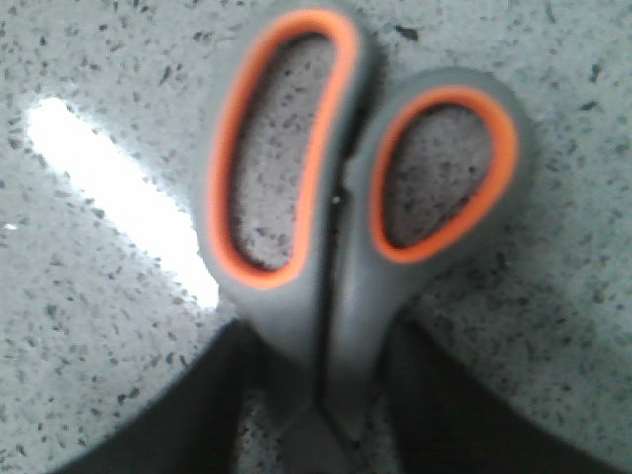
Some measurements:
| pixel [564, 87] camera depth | 12.4 centimetres. |
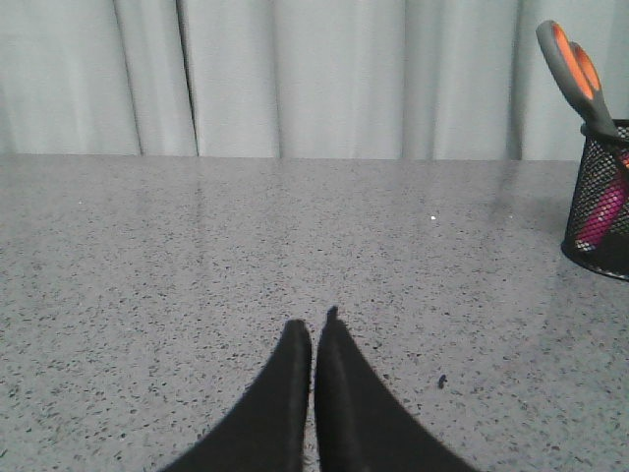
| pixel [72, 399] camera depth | 23.2 centimetres. |
